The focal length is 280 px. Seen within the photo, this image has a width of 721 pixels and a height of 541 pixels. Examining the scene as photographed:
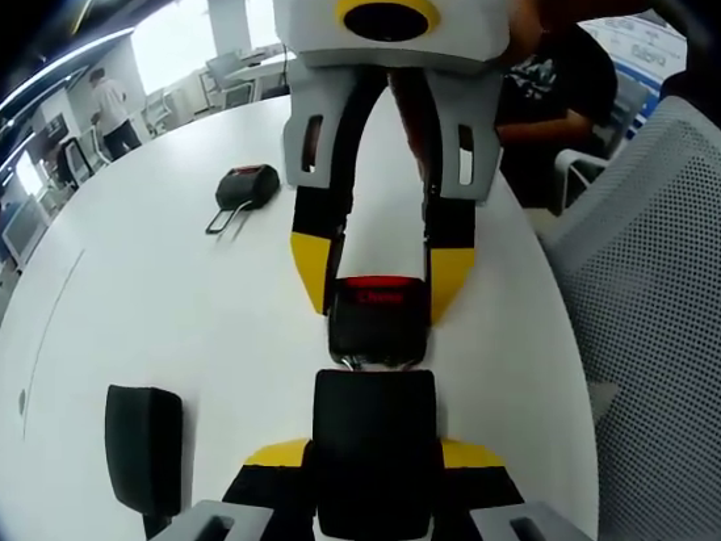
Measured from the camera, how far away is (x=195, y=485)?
0.095m

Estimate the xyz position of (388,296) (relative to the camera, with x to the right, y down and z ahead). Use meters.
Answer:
(0.014, 0.013, 0.136)

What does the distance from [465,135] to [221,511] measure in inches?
6.19

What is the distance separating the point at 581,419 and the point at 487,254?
0.127m

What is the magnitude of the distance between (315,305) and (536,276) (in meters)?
0.150

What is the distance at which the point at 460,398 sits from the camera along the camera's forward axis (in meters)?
0.123

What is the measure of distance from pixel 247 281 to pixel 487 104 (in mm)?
173

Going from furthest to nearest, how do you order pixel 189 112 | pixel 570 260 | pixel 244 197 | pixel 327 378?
1. pixel 189 112
2. pixel 244 197
3. pixel 570 260
4. pixel 327 378

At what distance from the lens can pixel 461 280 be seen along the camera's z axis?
0.130 meters

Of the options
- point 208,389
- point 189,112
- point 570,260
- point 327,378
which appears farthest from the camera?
point 189,112

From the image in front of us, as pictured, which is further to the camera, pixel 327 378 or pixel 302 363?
pixel 302 363

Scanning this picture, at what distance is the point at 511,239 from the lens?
0.191 m

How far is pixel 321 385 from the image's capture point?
0.334 ft

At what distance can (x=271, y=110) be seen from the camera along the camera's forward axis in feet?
1.448

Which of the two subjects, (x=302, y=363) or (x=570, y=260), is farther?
(x=570, y=260)

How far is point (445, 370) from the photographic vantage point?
0.133m

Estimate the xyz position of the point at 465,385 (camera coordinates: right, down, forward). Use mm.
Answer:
(54, 58, 127)

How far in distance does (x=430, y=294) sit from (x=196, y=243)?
0.638 ft

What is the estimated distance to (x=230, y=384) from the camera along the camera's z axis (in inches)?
5.25

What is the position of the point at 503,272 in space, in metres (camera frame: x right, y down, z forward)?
(0.096, -0.001, 0.171)

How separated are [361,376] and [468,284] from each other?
0.099 metres

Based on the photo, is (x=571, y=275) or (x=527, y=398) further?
(x=571, y=275)

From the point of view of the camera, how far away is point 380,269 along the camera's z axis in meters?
0.177
